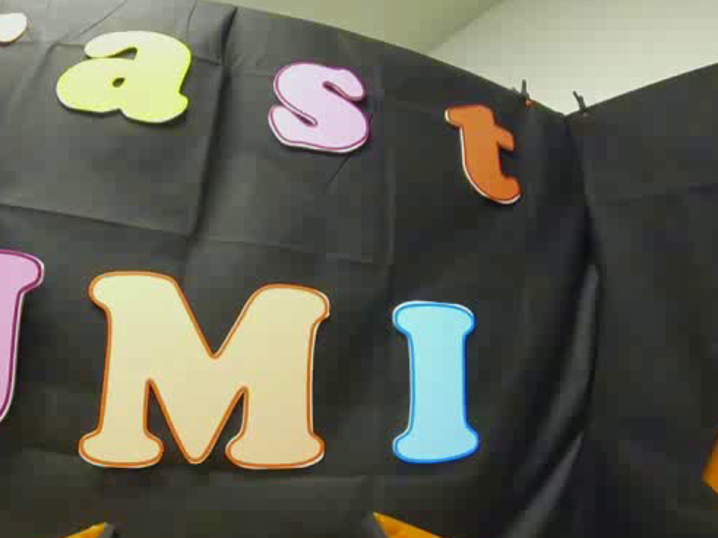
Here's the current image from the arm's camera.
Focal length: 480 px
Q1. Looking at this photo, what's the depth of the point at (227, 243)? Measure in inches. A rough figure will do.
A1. 27 in.

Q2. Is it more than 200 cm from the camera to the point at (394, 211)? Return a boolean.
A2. False

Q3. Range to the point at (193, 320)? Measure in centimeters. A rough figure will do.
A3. 63 cm.

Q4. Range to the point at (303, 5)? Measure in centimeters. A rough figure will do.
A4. 188 cm.

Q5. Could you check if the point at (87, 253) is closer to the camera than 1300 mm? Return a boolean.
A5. True

